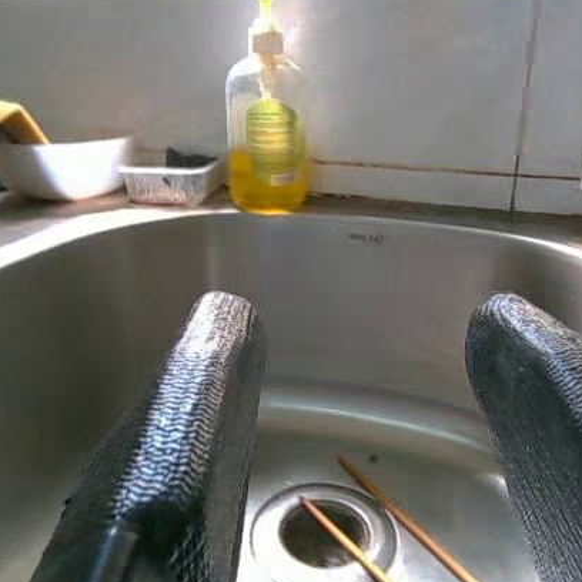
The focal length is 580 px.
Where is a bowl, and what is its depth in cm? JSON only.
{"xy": [77, 170], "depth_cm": 50.0}
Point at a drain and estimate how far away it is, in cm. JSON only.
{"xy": [303, 558], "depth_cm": 40.3}
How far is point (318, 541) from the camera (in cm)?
41.7
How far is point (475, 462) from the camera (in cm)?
47.1
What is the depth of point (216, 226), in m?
0.494
